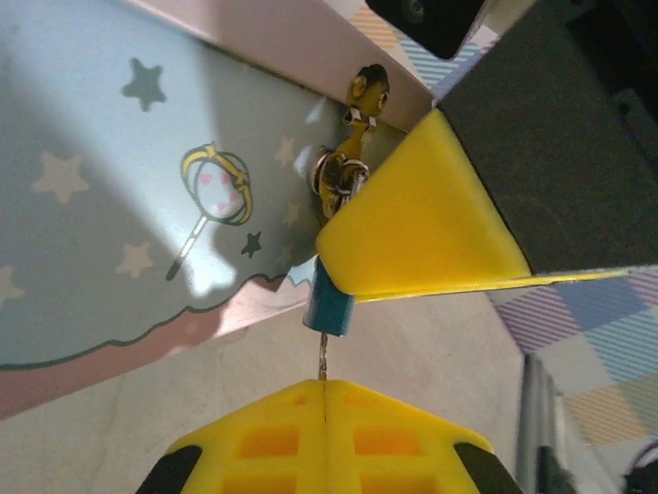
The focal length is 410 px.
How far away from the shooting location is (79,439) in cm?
13.1

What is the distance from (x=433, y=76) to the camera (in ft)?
2.074

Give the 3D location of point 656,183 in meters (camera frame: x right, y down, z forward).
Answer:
(0.062, -0.012, 0.074)

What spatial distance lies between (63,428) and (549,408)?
60.1 centimetres

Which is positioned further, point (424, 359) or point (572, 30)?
point (424, 359)

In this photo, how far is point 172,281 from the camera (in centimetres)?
7.3

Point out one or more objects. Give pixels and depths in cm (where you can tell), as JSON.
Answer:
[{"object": "pale blue star-printed rectangular tin", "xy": [123, 207]}, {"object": "brass hasp", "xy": [365, 97]}, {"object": "thin silver key", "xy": [323, 362]}, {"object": "tiny blue-bodied padlock", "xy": [329, 304], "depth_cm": 9.1}]

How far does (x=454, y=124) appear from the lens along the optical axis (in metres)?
0.074

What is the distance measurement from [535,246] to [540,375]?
0.629 metres

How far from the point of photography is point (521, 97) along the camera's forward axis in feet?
0.245

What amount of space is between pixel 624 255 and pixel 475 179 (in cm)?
3.0

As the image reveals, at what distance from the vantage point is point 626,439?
608 millimetres

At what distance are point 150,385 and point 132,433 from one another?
0.019 metres

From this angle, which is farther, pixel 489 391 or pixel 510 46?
pixel 489 391

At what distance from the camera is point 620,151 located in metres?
0.074

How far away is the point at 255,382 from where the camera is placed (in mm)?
196

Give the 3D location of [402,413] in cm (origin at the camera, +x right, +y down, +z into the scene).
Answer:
(1.5, 3.0, 7.4)

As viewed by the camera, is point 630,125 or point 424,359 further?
point 424,359
